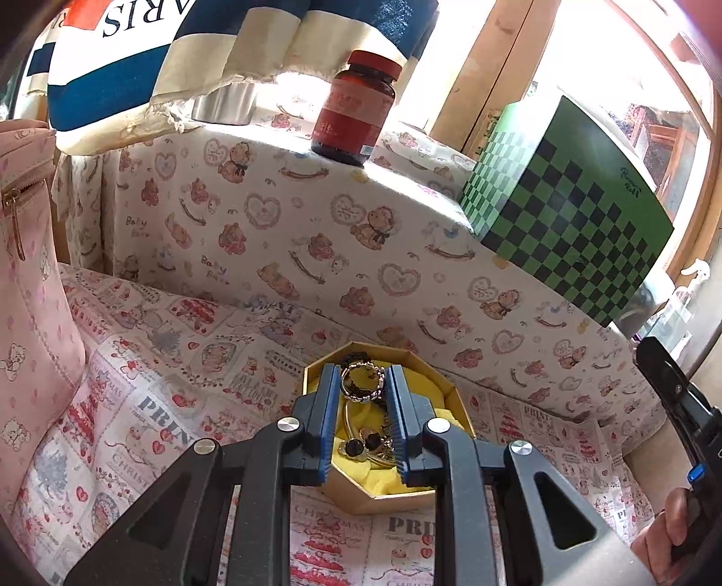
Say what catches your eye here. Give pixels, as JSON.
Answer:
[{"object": "yellow-lined jewelry box", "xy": [456, 406]}, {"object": "chain-link ring", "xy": [361, 386]}]

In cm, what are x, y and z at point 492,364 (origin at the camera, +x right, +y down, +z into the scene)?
(14.6, 7.0, 27.3)

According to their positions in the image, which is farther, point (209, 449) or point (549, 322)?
point (549, 322)

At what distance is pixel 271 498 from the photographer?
0.05 metres

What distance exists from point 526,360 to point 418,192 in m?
0.21

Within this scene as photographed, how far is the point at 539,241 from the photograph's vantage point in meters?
0.17

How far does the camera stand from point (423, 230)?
208mm

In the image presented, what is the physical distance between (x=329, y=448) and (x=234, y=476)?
0.03 meters

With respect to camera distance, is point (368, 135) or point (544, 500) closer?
point (544, 500)

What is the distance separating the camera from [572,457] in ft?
0.77

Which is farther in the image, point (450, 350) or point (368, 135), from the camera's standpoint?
point (450, 350)

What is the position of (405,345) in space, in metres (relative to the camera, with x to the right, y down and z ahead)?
(0.046, 0.045, 0.276)

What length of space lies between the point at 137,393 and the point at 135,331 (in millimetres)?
72

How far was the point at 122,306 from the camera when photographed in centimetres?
18.9

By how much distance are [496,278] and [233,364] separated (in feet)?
0.74

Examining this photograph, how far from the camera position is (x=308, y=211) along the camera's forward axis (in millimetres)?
215

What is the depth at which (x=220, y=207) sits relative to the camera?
222mm

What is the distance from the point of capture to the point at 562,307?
0.714ft
